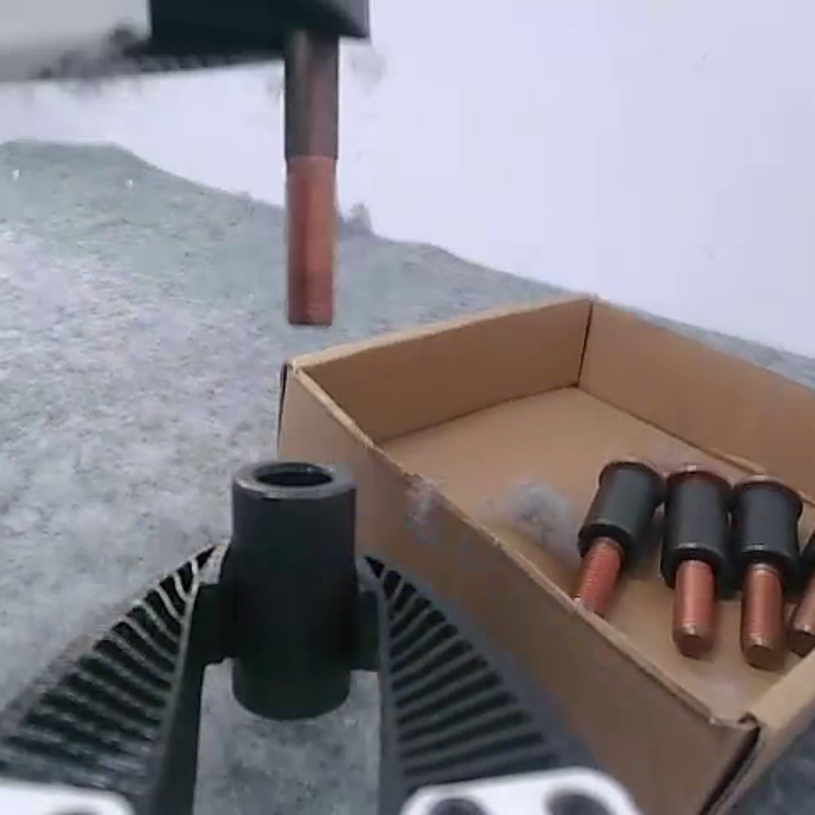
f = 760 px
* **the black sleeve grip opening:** 1.9cm
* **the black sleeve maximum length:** 3.8cm
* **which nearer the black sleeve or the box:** the black sleeve
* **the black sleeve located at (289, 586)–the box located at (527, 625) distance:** 7.4cm
